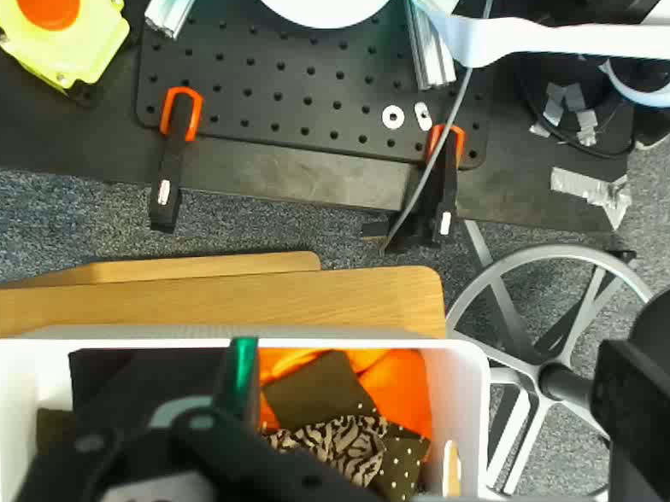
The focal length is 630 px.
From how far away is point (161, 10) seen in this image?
492 millimetres

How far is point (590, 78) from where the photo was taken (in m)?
0.60

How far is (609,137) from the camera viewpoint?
23.80 inches

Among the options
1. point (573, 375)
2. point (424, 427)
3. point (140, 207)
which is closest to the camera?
point (424, 427)

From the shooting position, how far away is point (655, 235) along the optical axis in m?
1.49

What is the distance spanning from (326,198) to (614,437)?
410 mm

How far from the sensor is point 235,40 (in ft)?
1.72

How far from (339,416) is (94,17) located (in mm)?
372

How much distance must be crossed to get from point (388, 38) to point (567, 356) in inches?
33.78

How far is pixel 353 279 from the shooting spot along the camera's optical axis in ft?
2.04

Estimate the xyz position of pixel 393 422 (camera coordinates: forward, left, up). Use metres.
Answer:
(0.561, -0.052, -0.154)

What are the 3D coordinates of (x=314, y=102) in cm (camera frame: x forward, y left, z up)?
(53.9, 1.7, 12.6)

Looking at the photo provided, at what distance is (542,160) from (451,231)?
12.5 centimetres

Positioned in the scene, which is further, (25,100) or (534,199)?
(534,199)

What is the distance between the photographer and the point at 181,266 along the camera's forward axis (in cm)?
119.9

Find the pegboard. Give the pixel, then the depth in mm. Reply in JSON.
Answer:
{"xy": [290, 84], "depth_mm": 535}

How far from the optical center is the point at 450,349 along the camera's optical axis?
0.51 m

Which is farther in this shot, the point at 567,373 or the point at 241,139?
the point at 567,373
